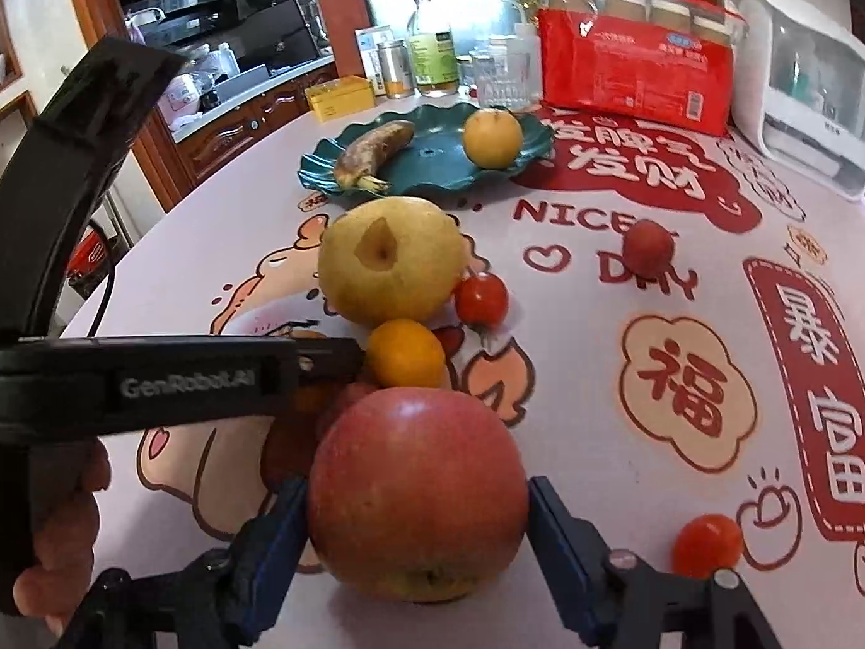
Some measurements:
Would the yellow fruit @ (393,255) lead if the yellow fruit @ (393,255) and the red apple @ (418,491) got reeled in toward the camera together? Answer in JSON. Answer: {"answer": "no"}
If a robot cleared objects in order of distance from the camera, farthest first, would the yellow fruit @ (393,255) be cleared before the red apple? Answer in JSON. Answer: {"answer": "yes"}
